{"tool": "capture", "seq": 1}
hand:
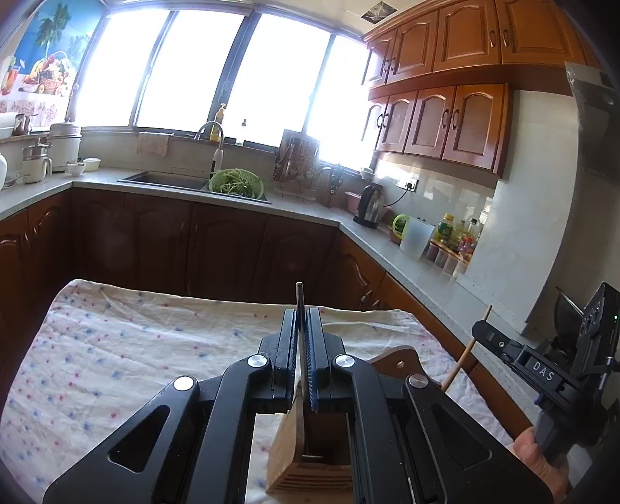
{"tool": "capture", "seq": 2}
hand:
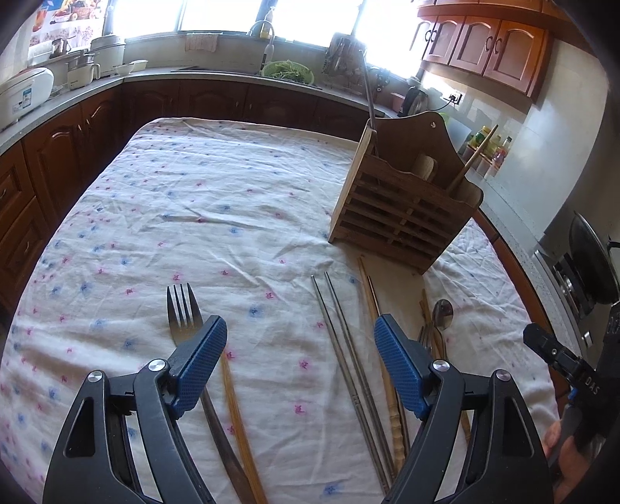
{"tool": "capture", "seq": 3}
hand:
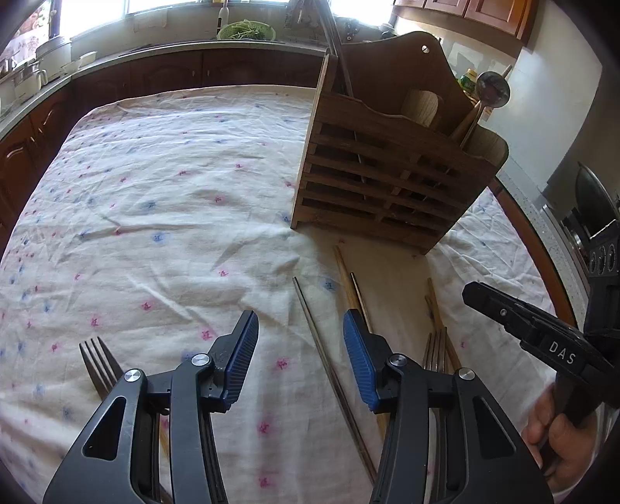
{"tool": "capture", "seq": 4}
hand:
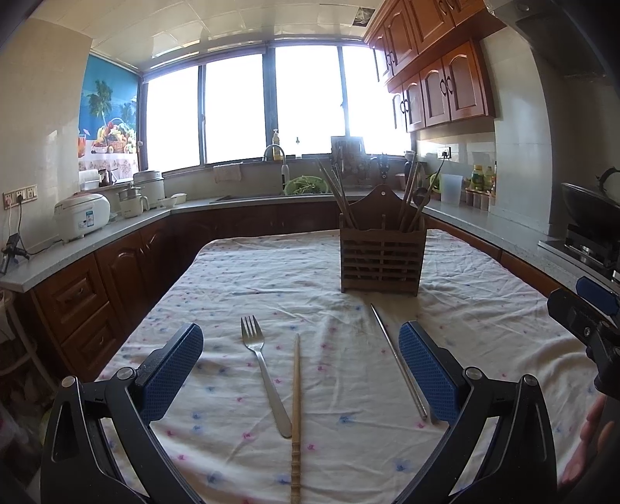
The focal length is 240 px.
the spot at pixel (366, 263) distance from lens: 1.3 feet
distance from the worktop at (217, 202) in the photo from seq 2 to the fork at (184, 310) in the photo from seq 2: 0.5 feet
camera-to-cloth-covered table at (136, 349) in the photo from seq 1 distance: 0.9 feet
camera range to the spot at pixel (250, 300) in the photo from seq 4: 1.3 feet
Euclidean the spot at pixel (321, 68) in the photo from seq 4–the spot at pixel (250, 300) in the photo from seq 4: 7.3 feet
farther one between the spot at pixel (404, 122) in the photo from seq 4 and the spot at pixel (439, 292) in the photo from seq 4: The spot at pixel (404, 122) in the photo from seq 4
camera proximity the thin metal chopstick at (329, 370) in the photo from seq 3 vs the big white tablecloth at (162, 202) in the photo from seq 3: The thin metal chopstick
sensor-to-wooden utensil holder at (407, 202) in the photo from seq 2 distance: 0.7 feet
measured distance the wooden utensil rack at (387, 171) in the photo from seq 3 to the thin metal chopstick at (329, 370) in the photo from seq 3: 0.4 feet
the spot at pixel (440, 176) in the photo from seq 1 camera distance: 3.9 feet
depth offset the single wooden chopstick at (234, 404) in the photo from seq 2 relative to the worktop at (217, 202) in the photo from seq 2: -0.5 feet
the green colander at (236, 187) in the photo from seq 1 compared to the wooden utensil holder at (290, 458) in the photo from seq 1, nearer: The wooden utensil holder
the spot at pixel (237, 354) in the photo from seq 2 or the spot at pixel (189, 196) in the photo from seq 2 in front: The spot at pixel (237, 354) in the photo from seq 2
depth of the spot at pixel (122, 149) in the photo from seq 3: 0.7 feet
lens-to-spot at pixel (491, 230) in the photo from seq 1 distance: 2.2 feet
